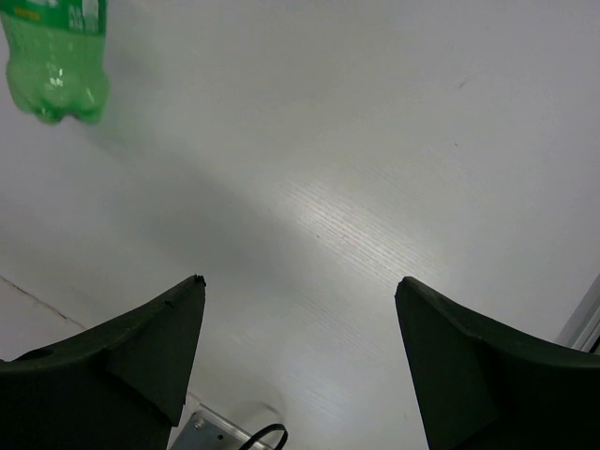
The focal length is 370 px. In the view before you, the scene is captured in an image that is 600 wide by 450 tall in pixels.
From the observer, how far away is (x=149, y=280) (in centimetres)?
41.9

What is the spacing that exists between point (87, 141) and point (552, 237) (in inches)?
21.83

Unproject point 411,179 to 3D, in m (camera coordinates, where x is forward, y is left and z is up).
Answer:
(0.429, -0.121, 0.058)

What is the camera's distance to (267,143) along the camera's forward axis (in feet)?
1.38

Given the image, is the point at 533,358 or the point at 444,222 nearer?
the point at 533,358

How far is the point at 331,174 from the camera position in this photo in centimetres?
42.5

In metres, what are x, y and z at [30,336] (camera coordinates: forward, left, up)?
(0.411, 0.312, -0.120)

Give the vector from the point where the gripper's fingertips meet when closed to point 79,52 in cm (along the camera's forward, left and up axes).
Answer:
(9.6, 15.0, 14.1)

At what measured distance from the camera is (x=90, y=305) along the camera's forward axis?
1.368 ft

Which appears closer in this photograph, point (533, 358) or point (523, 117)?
point (533, 358)

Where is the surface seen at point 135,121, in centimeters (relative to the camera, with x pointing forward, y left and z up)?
(41.3, 19.3, 12.2)

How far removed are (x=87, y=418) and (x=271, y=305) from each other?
0.36 m

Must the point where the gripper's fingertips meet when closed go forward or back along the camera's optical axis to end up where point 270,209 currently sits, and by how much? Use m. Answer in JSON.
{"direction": "forward", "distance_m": 0.274}

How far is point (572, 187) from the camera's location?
43.9cm

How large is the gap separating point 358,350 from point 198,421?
0.20m

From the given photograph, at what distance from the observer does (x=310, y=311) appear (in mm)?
429

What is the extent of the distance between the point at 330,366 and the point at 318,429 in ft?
0.26

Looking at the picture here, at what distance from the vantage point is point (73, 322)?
415 millimetres

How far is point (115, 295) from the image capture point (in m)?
0.42

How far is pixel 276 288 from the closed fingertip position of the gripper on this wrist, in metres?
0.28

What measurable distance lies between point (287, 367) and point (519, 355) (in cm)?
39.2

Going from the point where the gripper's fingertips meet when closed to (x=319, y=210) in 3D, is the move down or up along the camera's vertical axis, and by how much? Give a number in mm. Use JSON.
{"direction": "up", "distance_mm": 44}

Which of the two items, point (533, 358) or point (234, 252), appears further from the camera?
point (234, 252)

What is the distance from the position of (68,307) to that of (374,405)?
373mm

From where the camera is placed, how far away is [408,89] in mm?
426
